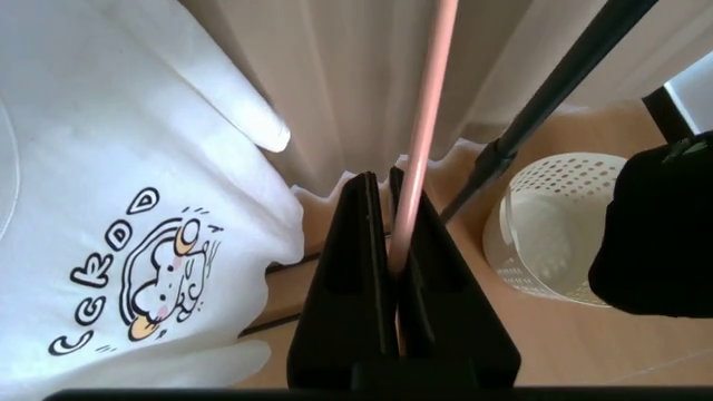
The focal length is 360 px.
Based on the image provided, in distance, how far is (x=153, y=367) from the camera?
450 millimetres

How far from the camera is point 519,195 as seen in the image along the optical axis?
1.16 metres

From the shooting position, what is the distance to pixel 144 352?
17.41 inches

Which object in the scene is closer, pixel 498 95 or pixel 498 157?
pixel 498 157

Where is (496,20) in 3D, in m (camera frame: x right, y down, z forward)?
(0.226, -0.299, 0.604)

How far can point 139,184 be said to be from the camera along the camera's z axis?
33.5 cm

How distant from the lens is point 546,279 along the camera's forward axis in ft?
3.63

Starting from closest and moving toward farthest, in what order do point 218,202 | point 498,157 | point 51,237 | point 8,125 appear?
point 8,125, point 51,237, point 498,157, point 218,202

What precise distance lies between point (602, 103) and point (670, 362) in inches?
32.50

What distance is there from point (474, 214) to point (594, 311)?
448mm

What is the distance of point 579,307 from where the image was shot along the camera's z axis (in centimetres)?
109.2

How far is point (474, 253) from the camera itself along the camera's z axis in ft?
3.73

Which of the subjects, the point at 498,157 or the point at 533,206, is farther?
the point at 533,206

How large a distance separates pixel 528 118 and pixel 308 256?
0.93 m

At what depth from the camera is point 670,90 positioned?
1.18 m

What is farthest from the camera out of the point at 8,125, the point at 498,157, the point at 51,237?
the point at 498,157

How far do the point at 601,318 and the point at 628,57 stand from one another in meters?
0.73

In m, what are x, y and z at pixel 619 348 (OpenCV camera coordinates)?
(0.754, 0.432, 1.057)

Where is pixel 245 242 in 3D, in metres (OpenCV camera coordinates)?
(-0.189, 0.070, 0.599)

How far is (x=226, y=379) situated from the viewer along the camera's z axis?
61.4cm

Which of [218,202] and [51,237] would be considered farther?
[218,202]

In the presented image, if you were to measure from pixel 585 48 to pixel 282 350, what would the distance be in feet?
3.52

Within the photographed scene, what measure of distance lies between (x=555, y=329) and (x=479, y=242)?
329 mm
